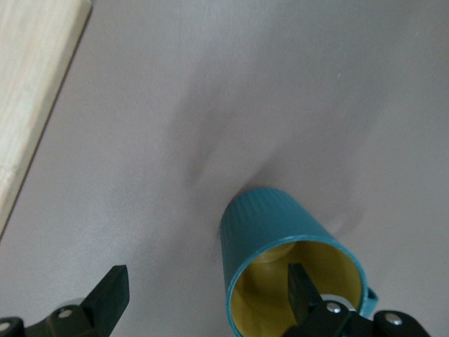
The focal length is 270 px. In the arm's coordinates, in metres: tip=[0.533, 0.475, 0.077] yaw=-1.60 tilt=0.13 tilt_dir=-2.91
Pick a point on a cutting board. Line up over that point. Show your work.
Cutting board: at (41, 31)
Where the gripper would land: (209, 219)
Offset right in the picture ≈ -0.105 m
Offset up in the picture ≈ 0.144 m
Picture right, in the arm's axes = (cos(yaw), sin(yaw)) = (cos(-1.60), sin(-1.60)) = (-0.029, -1.000)
Picture up, in the arm's axes = (-sin(yaw), cos(yaw)) = (1.000, -0.029)
Move = offset right · picture right + offset up · picture up = -0.105 · (-0.029, -1.000) + 0.144 · (1.000, -0.029) = (0.147, 0.101) m
Target = tip + move = (0.533, 0.475) + (0.147, 0.101) = (0.680, 0.576) m
Distance to move = √(0.147² + 0.101²) = 0.178 m
Lined up to begin with (within 0.02 m)? 0.178 ≥ 0.02, so no
